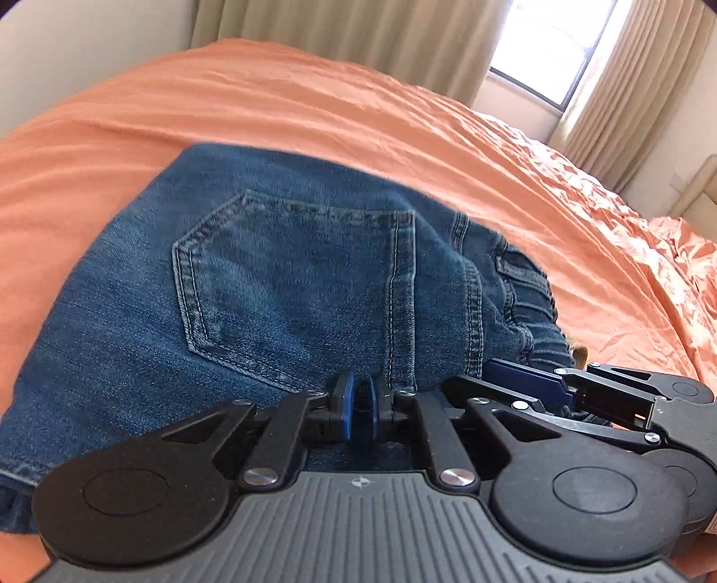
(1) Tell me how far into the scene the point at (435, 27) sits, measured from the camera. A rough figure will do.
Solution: 109 cm.
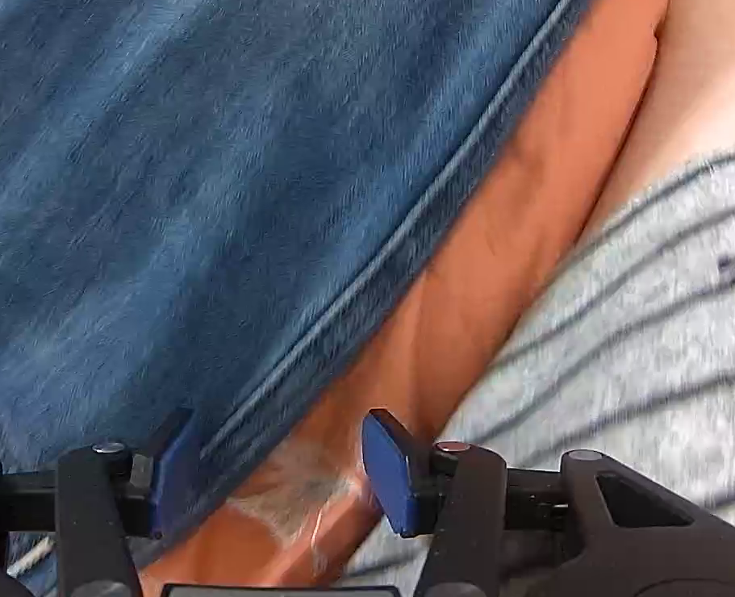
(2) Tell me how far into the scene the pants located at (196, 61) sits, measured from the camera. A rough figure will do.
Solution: 17 cm.
